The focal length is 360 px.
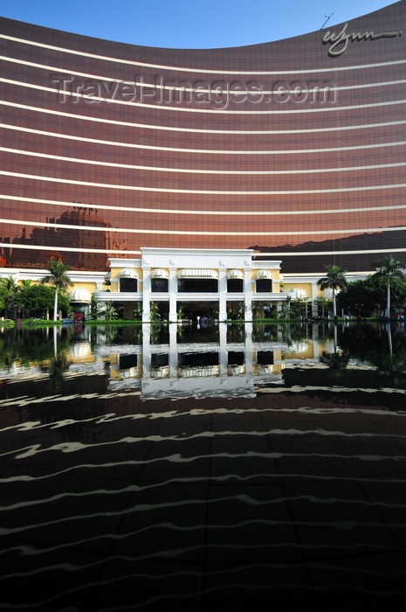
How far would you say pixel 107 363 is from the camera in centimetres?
1356

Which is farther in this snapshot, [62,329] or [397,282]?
[397,282]

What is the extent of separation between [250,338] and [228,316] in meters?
40.7

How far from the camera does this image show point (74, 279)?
73062mm

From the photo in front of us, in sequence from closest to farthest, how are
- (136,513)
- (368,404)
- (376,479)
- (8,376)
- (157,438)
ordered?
(136,513), (376,479), (157,438), (368,404), (8,376)

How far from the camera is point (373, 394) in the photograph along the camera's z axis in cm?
798

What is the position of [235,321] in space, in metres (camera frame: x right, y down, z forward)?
(5.60, 2.65, 61.75)

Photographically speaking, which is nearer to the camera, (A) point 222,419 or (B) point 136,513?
(B) point 136,513

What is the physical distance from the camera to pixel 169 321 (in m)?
62.4

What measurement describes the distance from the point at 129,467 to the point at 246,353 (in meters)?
12.1

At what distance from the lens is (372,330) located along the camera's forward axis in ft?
114

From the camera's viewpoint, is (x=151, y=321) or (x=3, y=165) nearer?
(x=151, y=321)

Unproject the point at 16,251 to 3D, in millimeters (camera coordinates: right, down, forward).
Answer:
(-38912, -11365, 74125)

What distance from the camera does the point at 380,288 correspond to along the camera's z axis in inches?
2422

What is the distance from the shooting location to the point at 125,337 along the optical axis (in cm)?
2892

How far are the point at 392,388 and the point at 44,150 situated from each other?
89549 mm

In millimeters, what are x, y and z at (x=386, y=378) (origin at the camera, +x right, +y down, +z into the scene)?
(5031, 1976, 9766)

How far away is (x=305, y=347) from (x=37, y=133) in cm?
8487

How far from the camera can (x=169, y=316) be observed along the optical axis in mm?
64500

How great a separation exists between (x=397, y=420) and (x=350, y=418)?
0.78m

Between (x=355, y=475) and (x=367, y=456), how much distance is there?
25.8 inches

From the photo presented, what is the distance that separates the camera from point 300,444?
5109 mm

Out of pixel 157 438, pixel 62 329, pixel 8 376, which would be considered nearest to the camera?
pixel 157 438
